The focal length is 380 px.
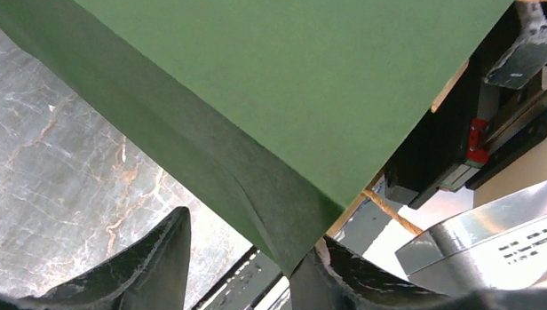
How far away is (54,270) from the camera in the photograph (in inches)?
11.05

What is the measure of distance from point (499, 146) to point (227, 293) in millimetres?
292

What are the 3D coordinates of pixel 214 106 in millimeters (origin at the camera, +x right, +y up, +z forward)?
(-14, 11, 87)

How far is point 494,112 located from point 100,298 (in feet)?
0.51

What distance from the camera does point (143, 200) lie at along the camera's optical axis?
31.6 cm

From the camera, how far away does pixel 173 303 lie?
0.333ft

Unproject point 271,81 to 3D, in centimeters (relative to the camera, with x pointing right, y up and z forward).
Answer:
(-0.1, 1.7, 8.9)

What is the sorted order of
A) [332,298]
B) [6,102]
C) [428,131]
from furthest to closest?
[6,102] > [428,131] > [332,298]

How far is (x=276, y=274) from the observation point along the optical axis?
40.2 centimetres

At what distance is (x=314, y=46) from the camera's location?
94mm

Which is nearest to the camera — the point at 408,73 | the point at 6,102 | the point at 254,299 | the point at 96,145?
the point at 408,73

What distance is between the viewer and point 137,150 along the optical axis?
310 millimetres

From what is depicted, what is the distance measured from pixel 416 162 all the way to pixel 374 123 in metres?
0.12

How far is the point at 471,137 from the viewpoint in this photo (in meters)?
0.16

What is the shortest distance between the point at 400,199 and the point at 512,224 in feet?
0.29

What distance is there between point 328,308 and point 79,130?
10.63 inches

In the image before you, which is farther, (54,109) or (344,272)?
(54,109)

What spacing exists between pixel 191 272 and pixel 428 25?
0.31 meters

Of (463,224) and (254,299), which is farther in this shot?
(254,299)

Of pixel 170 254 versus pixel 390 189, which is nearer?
pixel 170 254

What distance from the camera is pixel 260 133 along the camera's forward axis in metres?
0.08

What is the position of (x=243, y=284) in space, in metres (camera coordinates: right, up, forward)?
(-0.030, -0.130, 0.380)

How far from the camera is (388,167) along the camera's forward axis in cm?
20.2
